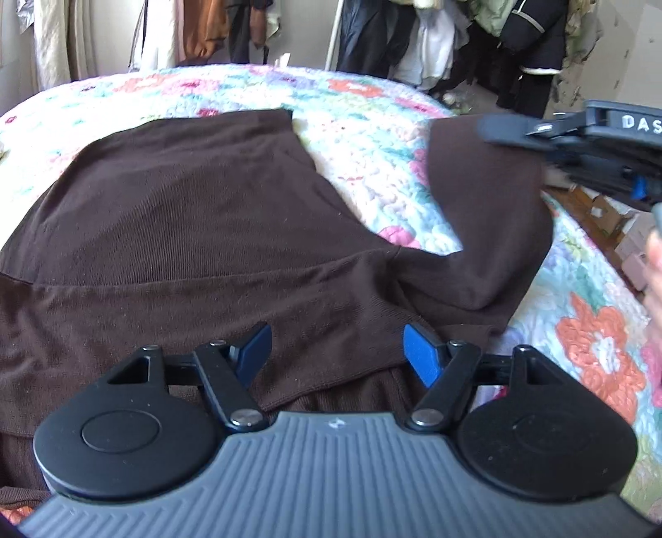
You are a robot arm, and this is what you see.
<question>Is the camera closer to the floral quilt at (372, 137) than to the spot at (395, 302)?</question>
<answer>nope</answer>
<question>What's the z-distance of the spot at (323, 15) from the camera? Roughly is fine.</question>
<answer>1113 mm</answer>
<question>The spot at (413, 224) — depth? Roughly is fine.</question>
<answer>352 mm</answer>
<question>Depth estimate for the spot at (225, 291), please. Roughly is fine.</question>
<answer>228 mm</answer>
